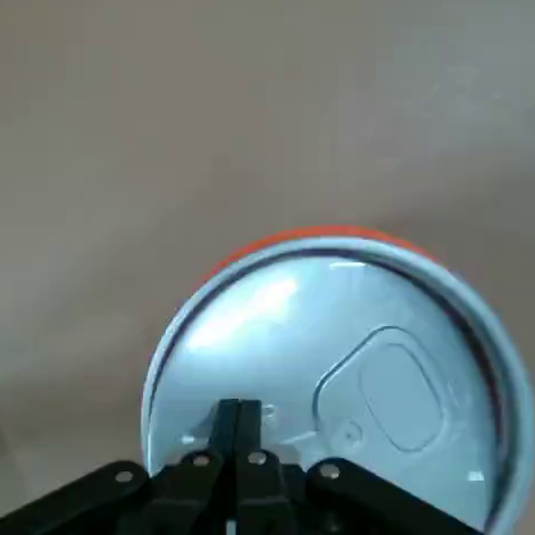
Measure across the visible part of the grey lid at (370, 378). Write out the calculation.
Physical size: about 13.0 cm
Edges: (161, 342), (495, 400)
Apparent size = sqrt((495 - 161)^2 + (400 - 342)^2) = 339 px
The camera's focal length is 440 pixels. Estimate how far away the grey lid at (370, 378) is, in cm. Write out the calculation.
Distance from the camera = focal length * physical size / apparent size = 440 * 13.0 / 339 = 16.9 cm
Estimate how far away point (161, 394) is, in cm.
16.9
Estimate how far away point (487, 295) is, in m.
0.37
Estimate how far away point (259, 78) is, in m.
0.39
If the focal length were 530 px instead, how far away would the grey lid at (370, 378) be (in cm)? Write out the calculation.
Distance from the camera = focal length * physical size / apparent size = 530 * 13.0 / 339 = 20.3 cm
